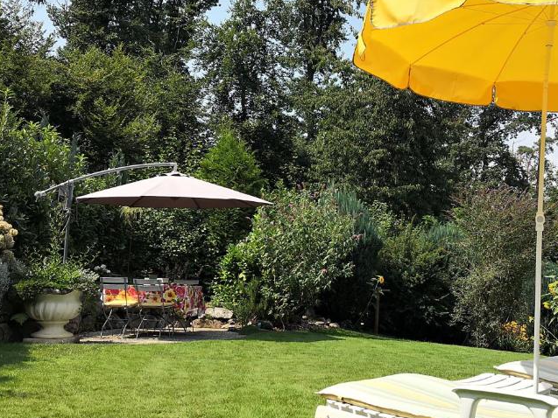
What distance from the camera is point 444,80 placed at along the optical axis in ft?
16.3

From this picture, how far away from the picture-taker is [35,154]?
11066 millimetres

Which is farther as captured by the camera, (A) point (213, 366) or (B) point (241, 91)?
(B) point (241, 91)

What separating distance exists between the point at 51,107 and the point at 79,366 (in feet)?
44.2

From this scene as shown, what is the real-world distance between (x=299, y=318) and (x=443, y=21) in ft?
27.0

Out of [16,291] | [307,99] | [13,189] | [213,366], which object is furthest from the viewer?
[307,99]

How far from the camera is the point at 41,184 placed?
36.1ft

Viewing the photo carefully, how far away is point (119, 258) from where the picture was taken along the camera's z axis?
13497 millimetres

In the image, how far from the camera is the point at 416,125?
21350 millimetres

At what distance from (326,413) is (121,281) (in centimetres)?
640

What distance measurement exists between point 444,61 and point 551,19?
85cm

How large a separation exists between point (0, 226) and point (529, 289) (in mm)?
9251

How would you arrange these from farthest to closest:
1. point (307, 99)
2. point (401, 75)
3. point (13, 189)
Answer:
point (307, 99) > point (13, 189) > point (401, 75)

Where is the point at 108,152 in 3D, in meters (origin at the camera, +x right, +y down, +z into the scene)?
(-4.80, -1.59, 19.41)

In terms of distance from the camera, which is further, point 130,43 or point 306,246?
point 130,43

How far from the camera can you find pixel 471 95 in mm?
5015

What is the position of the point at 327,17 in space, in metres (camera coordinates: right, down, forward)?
(2.06, -8.13, 28.41)

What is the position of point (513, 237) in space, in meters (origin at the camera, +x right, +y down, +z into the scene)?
(4.52, 0.55, 12.60)

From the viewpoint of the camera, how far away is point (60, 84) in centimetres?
1896

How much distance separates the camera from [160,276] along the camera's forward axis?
1377cm

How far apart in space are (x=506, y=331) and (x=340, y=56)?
1654 centimetres

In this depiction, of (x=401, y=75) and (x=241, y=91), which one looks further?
(x=241, y=91)

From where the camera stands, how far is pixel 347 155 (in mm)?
22098
